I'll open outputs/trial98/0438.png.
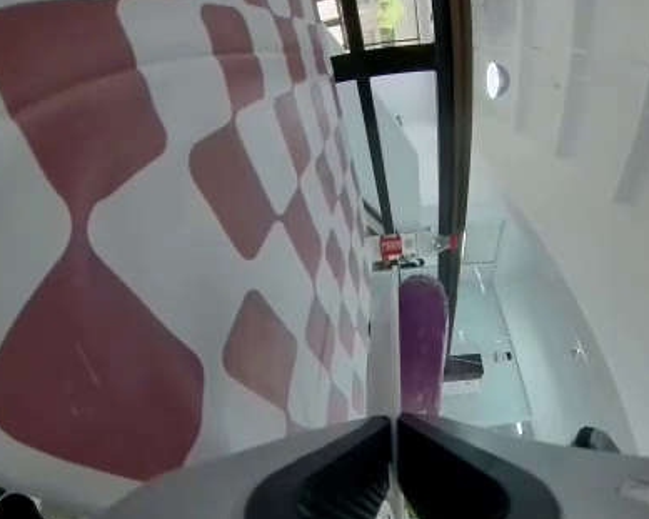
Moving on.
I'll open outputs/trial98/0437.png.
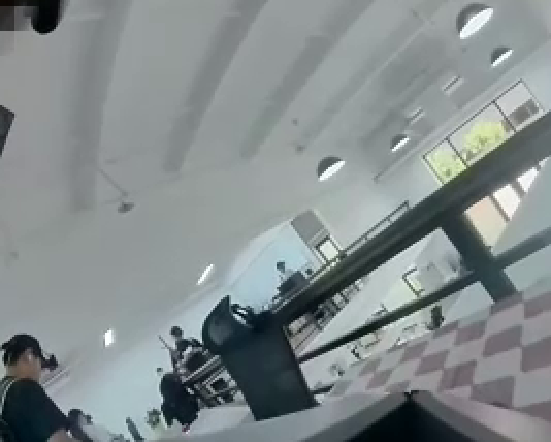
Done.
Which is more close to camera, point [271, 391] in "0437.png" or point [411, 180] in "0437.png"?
point [271, 391] in "0437.png"
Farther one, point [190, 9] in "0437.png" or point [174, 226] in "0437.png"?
point [174, 226] in "0437.png"
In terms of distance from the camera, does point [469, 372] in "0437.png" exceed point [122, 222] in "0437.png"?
no
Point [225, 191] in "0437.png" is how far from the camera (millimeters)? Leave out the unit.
5869
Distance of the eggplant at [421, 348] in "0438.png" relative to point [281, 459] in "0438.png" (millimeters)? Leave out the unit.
88
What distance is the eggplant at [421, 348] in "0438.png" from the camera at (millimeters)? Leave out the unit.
121
